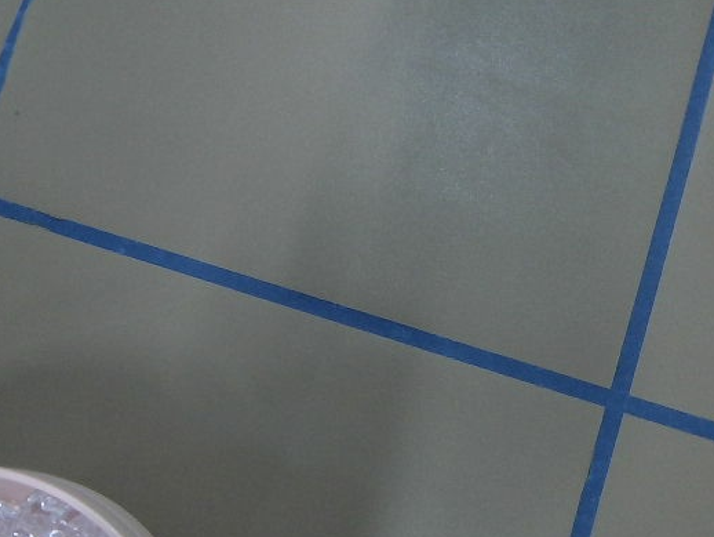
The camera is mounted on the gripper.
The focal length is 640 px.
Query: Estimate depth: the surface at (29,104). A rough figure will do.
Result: 39 centimetres
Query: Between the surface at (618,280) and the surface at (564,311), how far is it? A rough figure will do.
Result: 3 centimetres
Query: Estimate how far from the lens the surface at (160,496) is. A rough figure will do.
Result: 35 centimetres
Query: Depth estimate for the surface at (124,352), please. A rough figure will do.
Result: 36 centimetres
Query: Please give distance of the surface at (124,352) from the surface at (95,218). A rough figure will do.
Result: 8 centimetres
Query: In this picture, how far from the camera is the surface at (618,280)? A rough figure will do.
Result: 36 centimetres
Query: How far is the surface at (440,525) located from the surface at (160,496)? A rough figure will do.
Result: 15 centimetres
